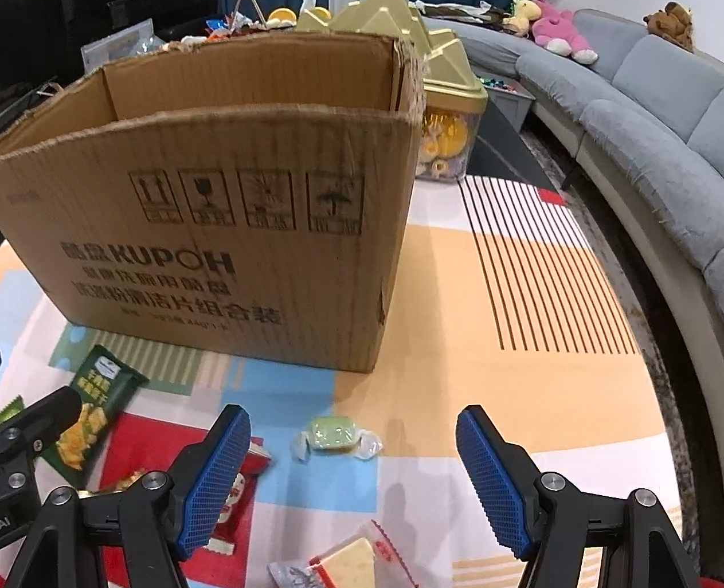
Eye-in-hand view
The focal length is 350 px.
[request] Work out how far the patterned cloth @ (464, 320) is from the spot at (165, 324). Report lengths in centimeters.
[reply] 18.7cm
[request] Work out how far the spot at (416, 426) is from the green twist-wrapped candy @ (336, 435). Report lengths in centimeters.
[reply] 4.5cm
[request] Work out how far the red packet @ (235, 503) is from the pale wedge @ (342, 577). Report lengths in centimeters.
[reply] 6.2cm
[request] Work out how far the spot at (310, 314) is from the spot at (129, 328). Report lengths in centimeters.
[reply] 13.2cm
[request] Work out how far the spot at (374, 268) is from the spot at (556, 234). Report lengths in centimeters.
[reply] 26.4cm
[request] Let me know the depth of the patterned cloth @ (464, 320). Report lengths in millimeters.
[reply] 230mm
